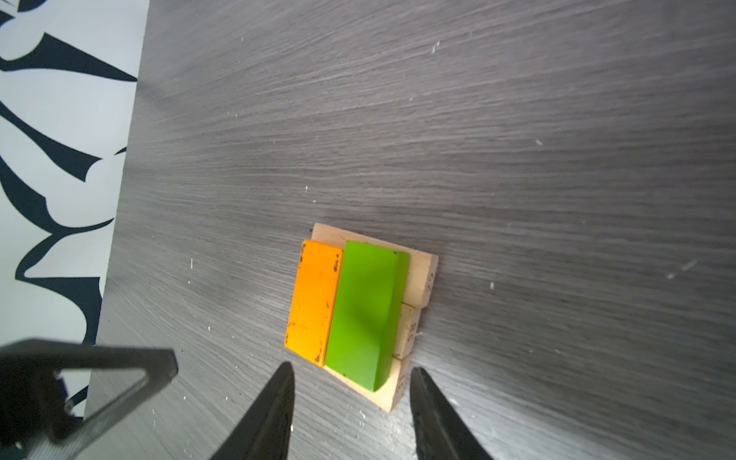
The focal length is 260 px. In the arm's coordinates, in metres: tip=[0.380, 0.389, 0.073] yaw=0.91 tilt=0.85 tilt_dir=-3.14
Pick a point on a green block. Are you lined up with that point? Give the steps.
Green block: at (361, 342)
Spot straight below the gripper: (380, 361)
Offset right in the picture ~ -0.009 m
Offset up in the picture ~ 0.006 m
Picture right, in the arm's axes = (cos(yaw), sin(yaw)) = (cos(0.91), sin(0.91)) = (0.614, 0.790)
Picture up, in the arm's axes = (-sin(yaw), cos(yaw)) = (-0.790, 0.614)
Move = offset right * picture right + offset up * picture up = -0.009 * (0.614, 0.790) + 0.006 * (-0.790, 0.614) = (-0.010, -0.003) m
New position = tip + move = (0.380, 0.389) + (-0.010, -0.003) = (0.370, 0.386) m
Distance to move = sqrt((-0.010)**2 + (-0.003)**2) = 0.010 m
Lined up (within 0.02 m)? 0.010 < 0.02, so yes
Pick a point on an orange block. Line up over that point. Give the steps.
Orange block: at (320, 261)
Spot straight below the gripper: (380, 361)
Offset right in the picture ~ -0.033 m
Offset up in the picture ~ 0.042 m
Picture right, in the arm's axes = (cos(yaw), sin(yaw)) = (cos(0.91), sin(0.91)) = (0.614, 0.790)
Picture up, in the arm's axes = (-sin(yaw), cos(yaw)) = (-0.790, 0.614)
Move = offset right * picture right + offset up * picture up = -0.033 * (0.614, 0.790) + 0.042 * (-0.790, 0.614) = (-0.053, 0.000) m
New position = tip + move = (0.380, 0.389) + (-0.053, 0.000) = (0.327, 0.389) m
Distance to move = sqrt((-0.053)**2 + 0.000**2) = 0.053 m
Lined up to begin with (within 0.02 m)? 0.053 >= 0.02, so no
